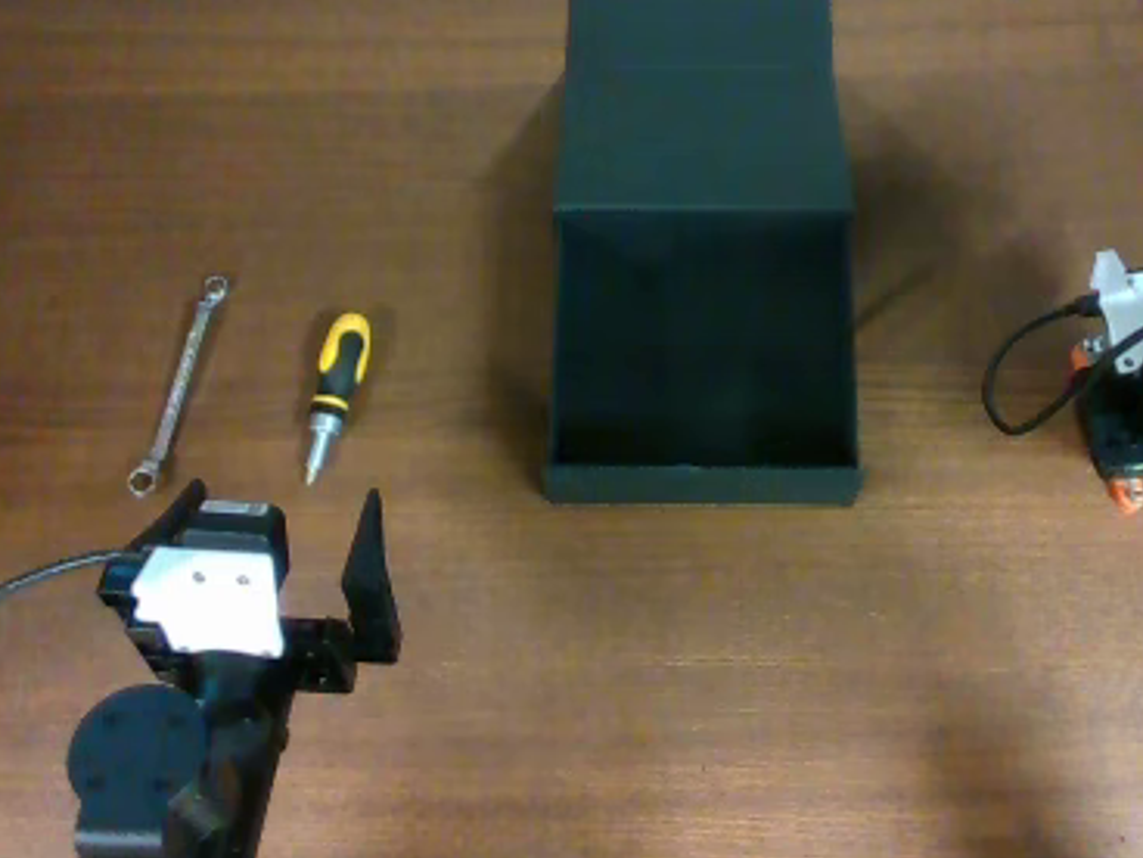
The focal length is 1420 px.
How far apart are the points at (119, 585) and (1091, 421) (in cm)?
54.9
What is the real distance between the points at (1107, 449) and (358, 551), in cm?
43.7
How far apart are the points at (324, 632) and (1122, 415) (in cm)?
47.9
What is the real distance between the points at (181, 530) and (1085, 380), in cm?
52.8
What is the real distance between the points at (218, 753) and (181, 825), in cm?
3.1
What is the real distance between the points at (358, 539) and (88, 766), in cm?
18.5
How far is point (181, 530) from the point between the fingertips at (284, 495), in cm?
5.7
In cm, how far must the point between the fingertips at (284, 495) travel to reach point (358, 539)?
6.7
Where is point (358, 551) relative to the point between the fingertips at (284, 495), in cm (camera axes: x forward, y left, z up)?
-5.1, -5.0, -2.3
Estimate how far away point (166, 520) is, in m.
0.73
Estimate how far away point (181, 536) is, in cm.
76.0
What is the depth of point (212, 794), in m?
0.60
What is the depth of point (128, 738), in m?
0.58
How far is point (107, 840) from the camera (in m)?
0.56
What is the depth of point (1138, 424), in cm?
83.2
